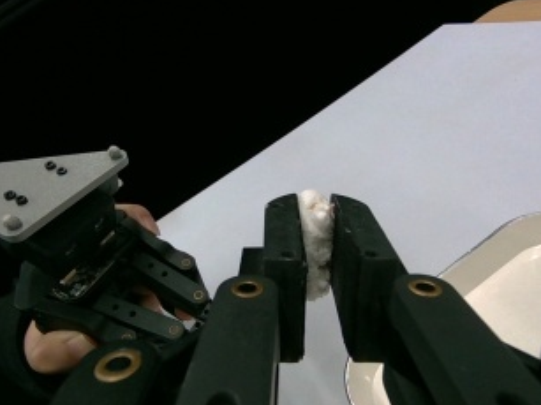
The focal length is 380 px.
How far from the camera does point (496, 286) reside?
20.1cm

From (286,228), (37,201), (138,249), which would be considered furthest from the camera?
(138,249)

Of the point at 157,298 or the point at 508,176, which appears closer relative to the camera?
the point at 157,298

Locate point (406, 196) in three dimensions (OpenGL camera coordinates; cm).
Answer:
(10.6, 0.5, -29.6)

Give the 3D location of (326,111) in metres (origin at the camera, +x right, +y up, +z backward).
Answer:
(0.075, 0.120, -0.506)

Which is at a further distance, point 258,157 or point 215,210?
point 258,157

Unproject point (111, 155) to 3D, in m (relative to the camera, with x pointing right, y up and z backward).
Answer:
(-0.074, 0.022, -0.181)

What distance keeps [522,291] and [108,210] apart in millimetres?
217

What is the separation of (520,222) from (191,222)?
34.2 centimetres

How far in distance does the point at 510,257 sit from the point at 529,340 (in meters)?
0.048

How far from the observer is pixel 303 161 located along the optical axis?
0.430 m

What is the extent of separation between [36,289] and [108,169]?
0.081 meters

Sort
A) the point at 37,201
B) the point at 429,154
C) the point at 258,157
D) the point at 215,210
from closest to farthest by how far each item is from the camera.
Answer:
1. the point at 37,201
2. the point at 429,154
3. the point at 215,210
4. the point at 258,157

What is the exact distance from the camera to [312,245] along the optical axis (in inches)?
3.88

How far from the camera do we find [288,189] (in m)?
0.400

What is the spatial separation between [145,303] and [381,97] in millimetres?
362

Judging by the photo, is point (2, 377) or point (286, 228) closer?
point (286, 228)

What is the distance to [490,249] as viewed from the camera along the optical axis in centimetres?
20.3

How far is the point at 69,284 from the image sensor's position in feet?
0.665

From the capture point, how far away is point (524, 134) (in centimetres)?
27.9

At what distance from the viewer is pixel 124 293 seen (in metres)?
0.222

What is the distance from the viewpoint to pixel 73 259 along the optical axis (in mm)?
196

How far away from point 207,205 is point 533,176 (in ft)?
1.107
